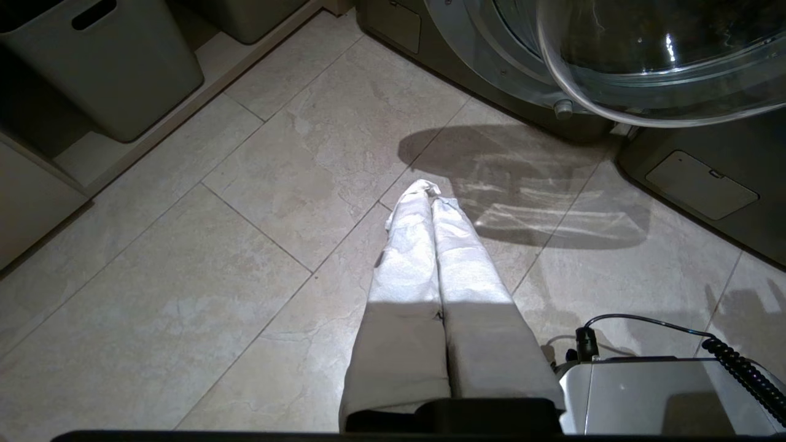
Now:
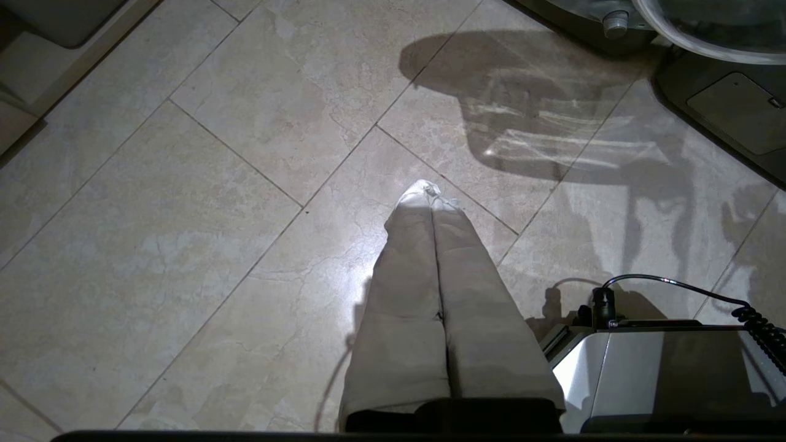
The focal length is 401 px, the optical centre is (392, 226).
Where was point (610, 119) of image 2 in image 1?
[582, 193]
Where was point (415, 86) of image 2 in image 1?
[412, 169]
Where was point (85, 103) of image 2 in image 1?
[129, 186]
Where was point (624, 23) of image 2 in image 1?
[569, 108]
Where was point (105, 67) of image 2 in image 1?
[150, 157]
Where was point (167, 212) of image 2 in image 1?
[190, 278]
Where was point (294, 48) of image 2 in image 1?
[309, 141]
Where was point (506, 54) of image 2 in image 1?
[488, 143]
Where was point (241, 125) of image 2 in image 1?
[261, 203]
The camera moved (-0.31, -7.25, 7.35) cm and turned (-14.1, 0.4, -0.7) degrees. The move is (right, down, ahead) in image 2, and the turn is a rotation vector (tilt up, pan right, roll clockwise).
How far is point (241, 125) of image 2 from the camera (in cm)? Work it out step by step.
Same point in image 1: (261, 203)
Lens distortion: small
With the camera's turn undone = (261, 203) rotated by (14.1, -0.4, 0.7) degrees = (253, 99)
Parallax in y = 99 − 125 = -26 px
Pixels from centre = 99 − 226 = -127 px
Depth = (focal length × move down − pixels from centre × move ahead) / parallax = (401 × (-7.25) − (-127) × 7.35) / (-26) = (-2907.25 − (-933.45)) / (-26) = -1973.8 / (-26) = 75.9 cm
